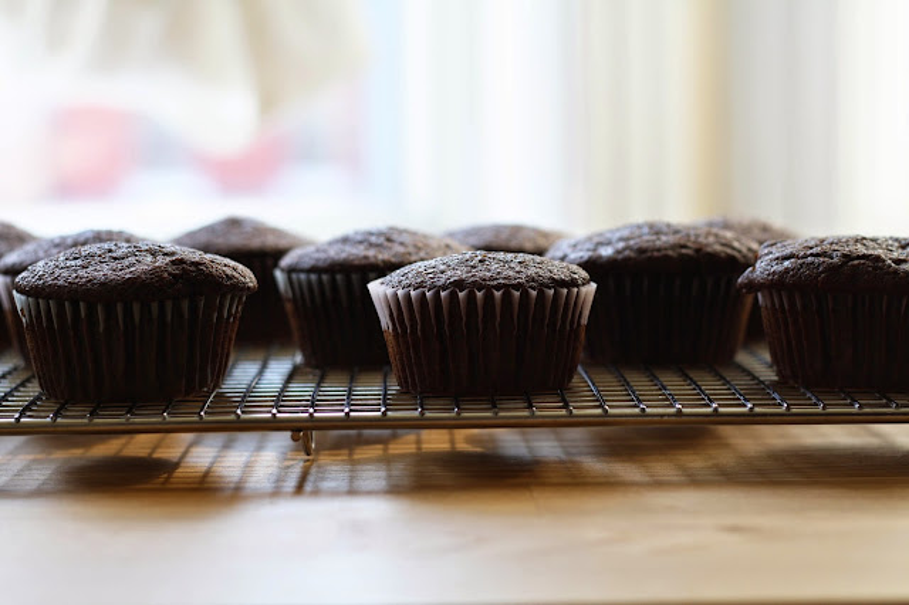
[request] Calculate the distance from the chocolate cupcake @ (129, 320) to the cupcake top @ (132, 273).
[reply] My estimate is 0.6 inches.
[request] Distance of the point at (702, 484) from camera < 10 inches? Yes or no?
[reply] No.
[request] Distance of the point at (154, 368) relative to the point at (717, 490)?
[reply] My estimate is 6.7 inches.
